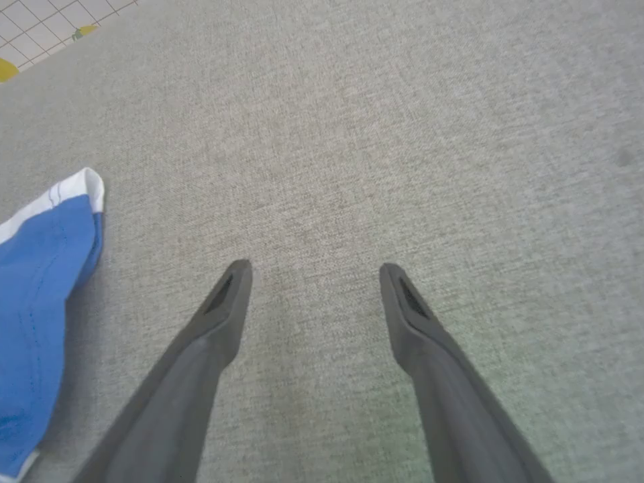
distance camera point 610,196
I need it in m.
Approx. 0.104 meters

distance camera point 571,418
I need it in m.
Approx. 0.087 meters

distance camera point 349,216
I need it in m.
Approx. 0.119 meters

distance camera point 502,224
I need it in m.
Approx. 0.107 meters

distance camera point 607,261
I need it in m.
Approx. 0.098 meters

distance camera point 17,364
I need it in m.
Approx. 0.114 meters

